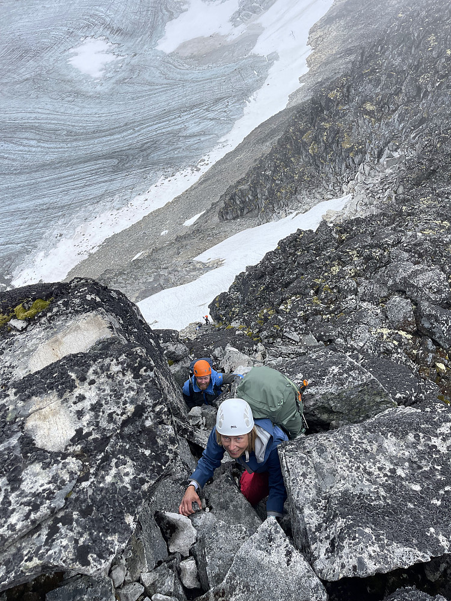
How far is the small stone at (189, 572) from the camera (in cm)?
397.1
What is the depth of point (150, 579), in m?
3.93
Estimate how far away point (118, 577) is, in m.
3.89
